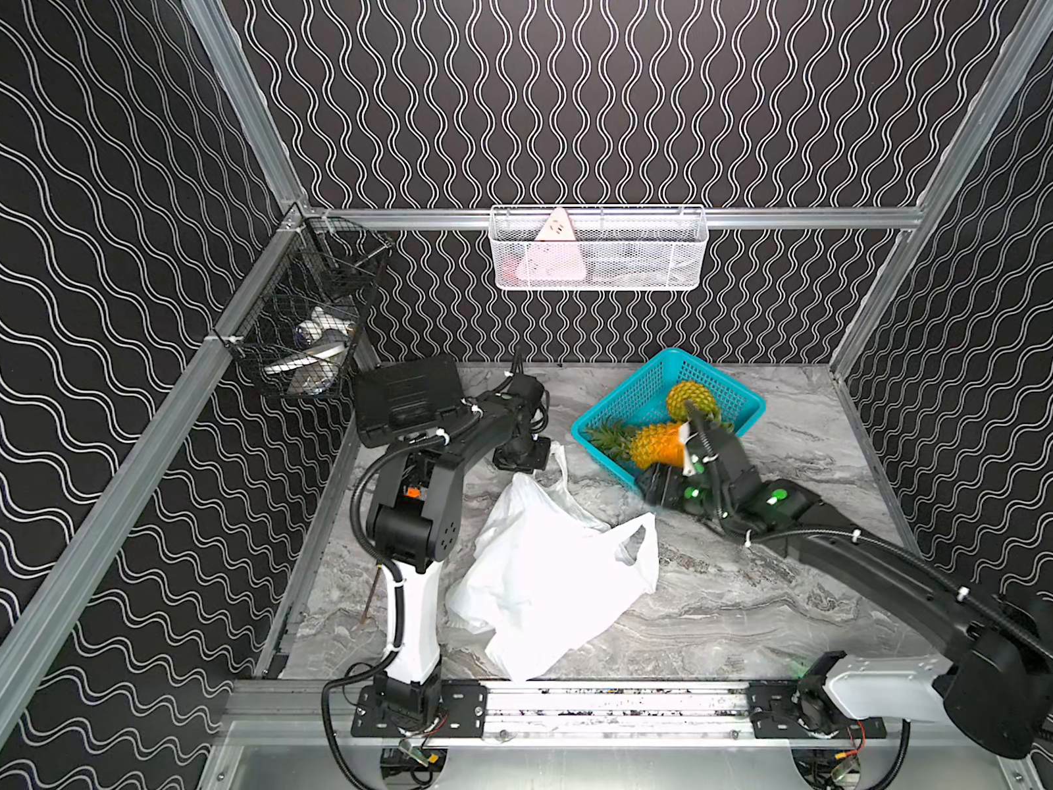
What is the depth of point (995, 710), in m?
0.416
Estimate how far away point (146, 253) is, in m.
0.613
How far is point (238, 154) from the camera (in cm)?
80.5
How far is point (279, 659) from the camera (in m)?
0.825
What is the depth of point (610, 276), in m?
0.917
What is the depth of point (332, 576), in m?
0.899
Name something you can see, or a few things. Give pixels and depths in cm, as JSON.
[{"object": "black wire mesh basket", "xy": [297, 330], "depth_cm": 85.9}, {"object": "aluminium base rail", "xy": [541, 711], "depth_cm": 77.4}, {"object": "pink triangular card", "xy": [555, 254], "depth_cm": 90.5}]
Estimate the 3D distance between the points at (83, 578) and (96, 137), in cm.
48.0
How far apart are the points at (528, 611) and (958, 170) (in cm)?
106.4
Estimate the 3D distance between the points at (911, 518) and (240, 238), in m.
1.341
